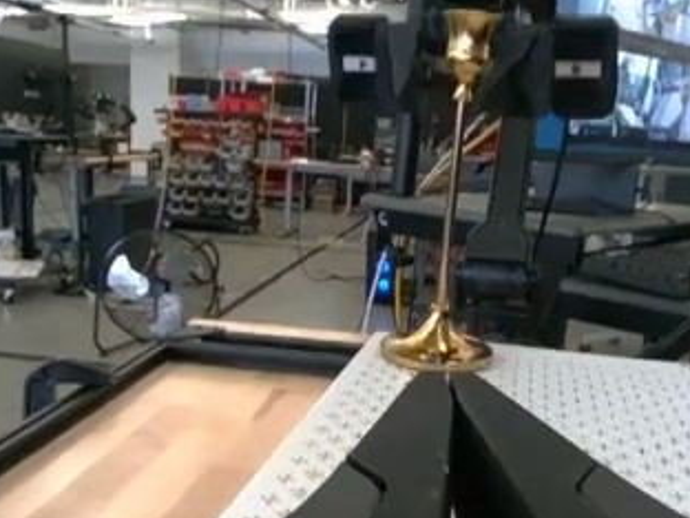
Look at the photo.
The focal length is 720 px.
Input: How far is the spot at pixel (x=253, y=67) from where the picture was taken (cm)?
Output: 466.0 centimeters
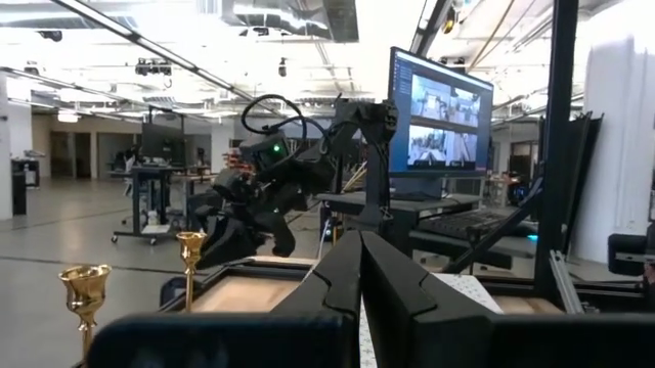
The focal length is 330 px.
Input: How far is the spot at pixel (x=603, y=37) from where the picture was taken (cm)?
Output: 291.9 centimeters
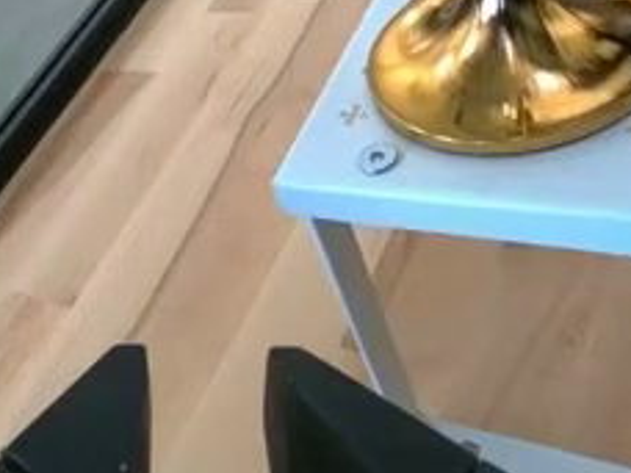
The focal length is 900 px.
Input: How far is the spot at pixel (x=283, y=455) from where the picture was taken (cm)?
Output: 9.8 centimeters
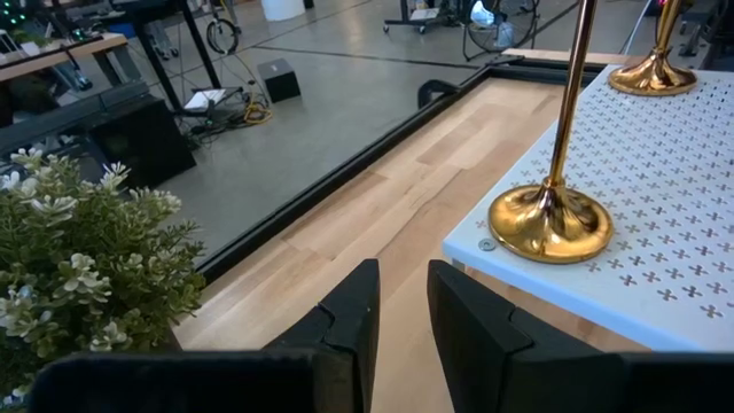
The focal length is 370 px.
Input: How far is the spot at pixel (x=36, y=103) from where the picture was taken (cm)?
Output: 229.2 centimeters
